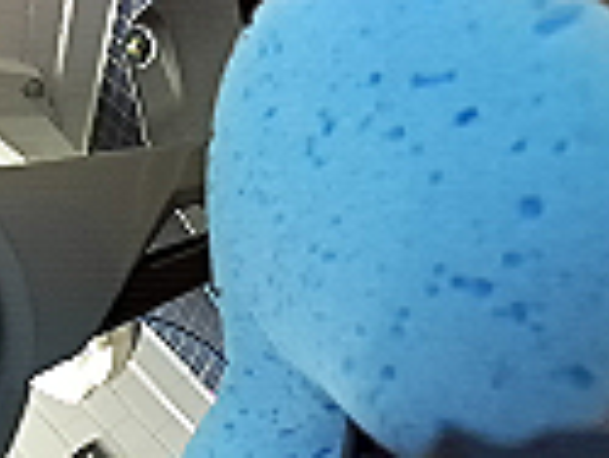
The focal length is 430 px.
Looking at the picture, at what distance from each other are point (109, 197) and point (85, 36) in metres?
0.952

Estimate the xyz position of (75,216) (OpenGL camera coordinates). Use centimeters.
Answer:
(-8.1, 0.4, -15.4)

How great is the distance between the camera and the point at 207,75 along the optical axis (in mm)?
560

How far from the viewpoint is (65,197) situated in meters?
0.154

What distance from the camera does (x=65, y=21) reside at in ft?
2.932

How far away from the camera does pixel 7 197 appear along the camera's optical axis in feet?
0.457

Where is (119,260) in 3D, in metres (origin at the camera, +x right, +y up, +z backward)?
(-0.072, -0.012, -0.169)

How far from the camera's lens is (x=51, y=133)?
93.7cm

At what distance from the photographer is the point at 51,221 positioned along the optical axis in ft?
0.481

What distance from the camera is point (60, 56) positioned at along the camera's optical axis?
925 mm

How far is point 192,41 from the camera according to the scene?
0.564m

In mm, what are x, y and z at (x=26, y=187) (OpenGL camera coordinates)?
(-93, 14, -146)

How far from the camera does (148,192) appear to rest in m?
0.186
